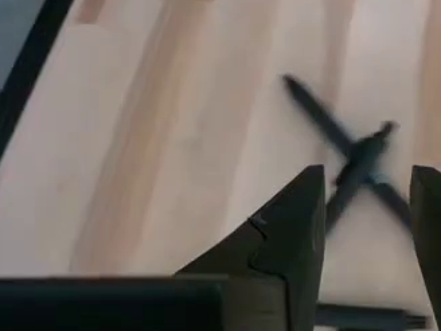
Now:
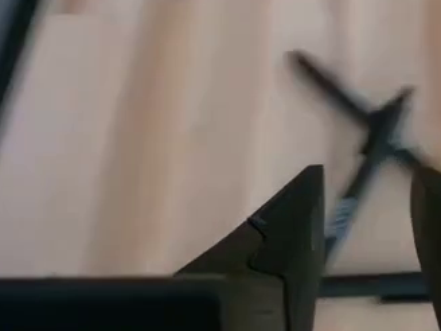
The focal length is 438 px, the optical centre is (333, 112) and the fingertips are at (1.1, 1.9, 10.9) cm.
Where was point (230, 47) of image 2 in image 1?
[229, 67]
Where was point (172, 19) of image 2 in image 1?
[180, 35]
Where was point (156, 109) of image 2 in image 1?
[155, 121]
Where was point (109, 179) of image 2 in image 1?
[105, 185]
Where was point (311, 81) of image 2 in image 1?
[300, 106]
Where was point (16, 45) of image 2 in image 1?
[41, 49]
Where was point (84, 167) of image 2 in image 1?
[84, 171]
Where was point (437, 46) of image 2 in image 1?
[427, 82]
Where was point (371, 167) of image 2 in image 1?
[344, 199]
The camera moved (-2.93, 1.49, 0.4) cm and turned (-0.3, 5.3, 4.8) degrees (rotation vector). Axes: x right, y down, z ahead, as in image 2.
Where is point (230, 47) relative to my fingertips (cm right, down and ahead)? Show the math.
In image 1: (229, 67)
Lens distortion: small
Corrected for the turn = (229, 67) rotated by (0.3, -5.3, -4.8) degrees = (181, 74)
Disparity in x = 181 - 230 = -49 px
Pixels from centre = 181 - 333 = -152 px
Depth = (focal length * move right - pixels from centre * move ahead) / disparity = (438 * (-2.93) - (-152) * 0.4) / (-49) = (-1283.34 - (-60.8)) / (-49) = -1222.54 / (-49) = 24.9 cm
Right of the camera = (x - centre x) * depth / focal length = (230 - 333) * 24.9 / 438 = -5.9 cm
Down from the camera = (y - centre y) * depth / focal length = (47 - 112) * 24.9 / 438 = -3.7 cm
From the fingertips = (right, down, depth) - fingertips = (-5.9, -3.7, 24.9) - (1.1, 1.9, 10.9) = (-7.0, -5.6, 14.0) cm
Between the fingers? no
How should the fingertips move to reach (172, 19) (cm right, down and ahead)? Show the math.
In image 1: (180, 35)
Lens distortion: small
Corrected for the turn = (180, 35) rotated by (0.3, -5.3, -4.8) degrees = (126, 45)
Disparity in x = 126 - 172 = -46 px
Pixels from centre = 126 - 333 = -207 px
Depth = (focal length * move right - pixels from centre * move ahead) / disparity = (438 * (-2.93) - (-207) * 0.4) / (-46) = (-1283.34 - (-82.8)) / (-46) = -1200.54 / (-46) = 26.1 cm
Right of the camera = (x - centre x) * depth / focal length = (172 - 333) * 26.1 / 438 = -9.6 cm
Down from the camera = (y - centre y) * depth / focal length = (19 - 112) * 26.1 / 438 = -5.5 cm
From the fingertips = (right, down, depth) - fingertips = (-9.6, -5.5, 26.1) - (1.1, 1.9, 10.9) = (-10.7, -7.4, 15.2) cm
Between the fingers? no
